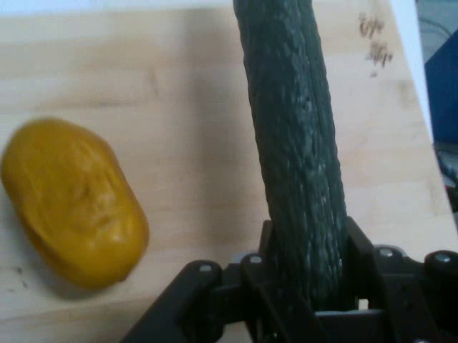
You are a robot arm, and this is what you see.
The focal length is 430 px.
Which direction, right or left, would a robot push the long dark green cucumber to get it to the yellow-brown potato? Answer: left
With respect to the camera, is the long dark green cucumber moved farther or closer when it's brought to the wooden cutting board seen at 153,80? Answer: farther
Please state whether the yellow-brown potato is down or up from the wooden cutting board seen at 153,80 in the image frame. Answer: down
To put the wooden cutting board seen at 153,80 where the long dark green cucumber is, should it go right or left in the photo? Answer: right
